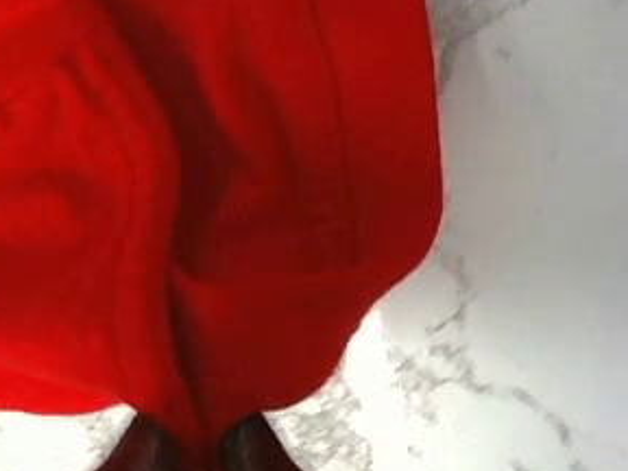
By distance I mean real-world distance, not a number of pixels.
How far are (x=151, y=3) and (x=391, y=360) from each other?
0.085 m

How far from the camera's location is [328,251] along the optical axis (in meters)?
0.152

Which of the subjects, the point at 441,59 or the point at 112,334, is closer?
the point at 441,59

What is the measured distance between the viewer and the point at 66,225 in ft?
0.552

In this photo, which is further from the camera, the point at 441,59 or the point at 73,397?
the point at 73,397

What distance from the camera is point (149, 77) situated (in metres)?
0.149

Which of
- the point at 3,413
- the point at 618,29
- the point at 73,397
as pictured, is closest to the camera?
the point at 618,29

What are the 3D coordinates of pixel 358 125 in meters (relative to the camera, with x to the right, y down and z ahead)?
(0.007, -0.018, 0.141)

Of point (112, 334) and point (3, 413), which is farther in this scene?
point (3, 413)

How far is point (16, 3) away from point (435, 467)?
0.129 m

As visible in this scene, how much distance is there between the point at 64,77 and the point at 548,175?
85mm

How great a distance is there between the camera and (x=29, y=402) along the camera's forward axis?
201 mm

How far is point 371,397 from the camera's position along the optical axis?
0.184m

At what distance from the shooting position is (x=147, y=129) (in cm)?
15.0

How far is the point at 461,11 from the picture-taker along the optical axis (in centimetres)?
13.3

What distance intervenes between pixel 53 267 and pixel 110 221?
21mm

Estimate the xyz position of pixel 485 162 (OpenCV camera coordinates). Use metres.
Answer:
(0.028, -0.012, 0.146)

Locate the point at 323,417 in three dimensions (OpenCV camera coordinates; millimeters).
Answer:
(2, 41, 192)

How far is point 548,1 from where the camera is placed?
0.129 m

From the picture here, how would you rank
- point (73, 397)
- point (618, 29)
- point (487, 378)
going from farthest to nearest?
1. point (73, 397)
2. point (487, 378)
3. point (618, 29)

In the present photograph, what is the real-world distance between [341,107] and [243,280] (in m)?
0.036

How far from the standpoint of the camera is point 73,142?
0.158 m

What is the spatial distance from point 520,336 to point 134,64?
0.086 metres
